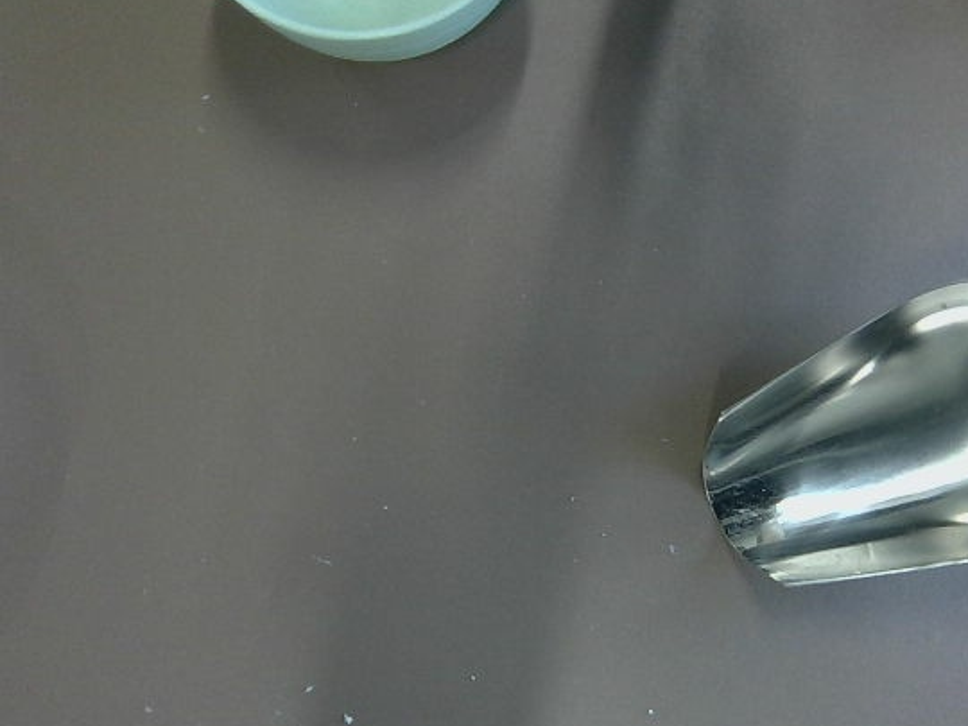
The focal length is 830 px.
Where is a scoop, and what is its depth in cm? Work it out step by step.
Position in the image: (924, 434)
Edge pixels: (909, 299), (948, 565)
Apparent span = sqrt((948 - 909)^2 + (565 - 299)^2) = 269 px
True span: about 9.8 cm
Depth = focal length * true span / apparent span = 830 * 9.8 / 269 = 30.2 cm
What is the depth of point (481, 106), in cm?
34.5
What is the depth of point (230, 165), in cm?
34.5
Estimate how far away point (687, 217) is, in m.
0.34
